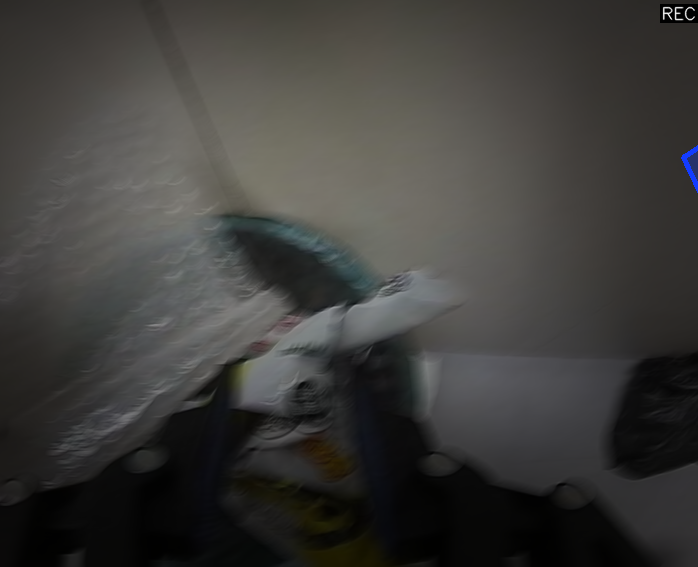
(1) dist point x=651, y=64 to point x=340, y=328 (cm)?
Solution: Approximately 19 cm
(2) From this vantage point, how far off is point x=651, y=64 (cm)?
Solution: Approximately 15 cm
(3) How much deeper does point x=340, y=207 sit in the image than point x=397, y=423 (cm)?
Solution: Approximately 23 cm
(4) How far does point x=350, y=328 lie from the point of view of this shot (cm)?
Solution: Approximately 11 cm
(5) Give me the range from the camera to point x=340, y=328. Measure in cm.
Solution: Approximately 11 cm
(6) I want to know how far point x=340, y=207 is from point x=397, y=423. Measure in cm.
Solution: Approximately 24 cm
